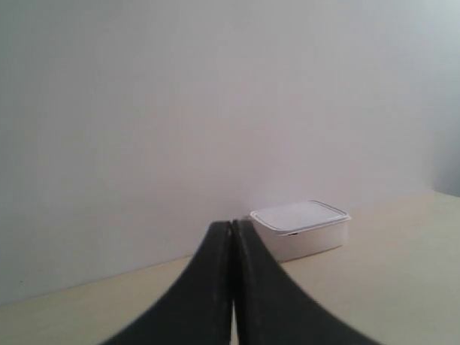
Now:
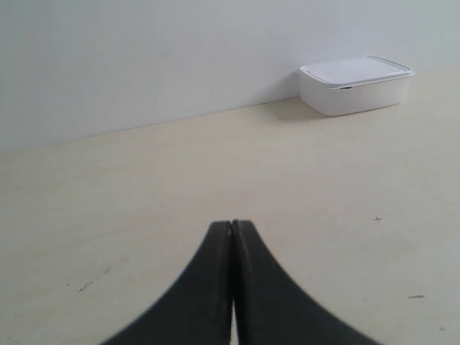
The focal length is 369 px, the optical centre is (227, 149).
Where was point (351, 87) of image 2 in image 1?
[297, 233]
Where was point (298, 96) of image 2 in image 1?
hidden
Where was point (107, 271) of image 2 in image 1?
out of view
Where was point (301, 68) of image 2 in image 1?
[251, 213]
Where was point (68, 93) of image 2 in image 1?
[19, 251]
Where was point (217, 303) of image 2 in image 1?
on the gripper
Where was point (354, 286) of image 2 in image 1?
out of view
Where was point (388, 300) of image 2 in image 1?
out of view
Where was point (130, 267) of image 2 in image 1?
out of view
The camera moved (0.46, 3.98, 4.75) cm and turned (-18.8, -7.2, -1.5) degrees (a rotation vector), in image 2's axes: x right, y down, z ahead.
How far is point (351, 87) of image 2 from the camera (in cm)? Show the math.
Match in image 1: (297, 233)
Lens distortion: small
Without the rotation = (297, 233) rotated by (18.8, 7.2, 1.5) degrees = (344, 113)
Shift in y = 113 − 87 = 26 px
Pixels from centre = 113 − 149 = -36 px
Depth = (focal length × move down − pixels from centre × move ahead) / shift = (369 × 3.98 − (-36) × 4.75) / 26 = (1468.62 − (-171)) / 26 = 1639.62 / 26 = 63.1 cm
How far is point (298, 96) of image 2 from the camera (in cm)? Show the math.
Match in image 1: hidden, so can't triangulate
Depth by eye ≈ 76.5 cm
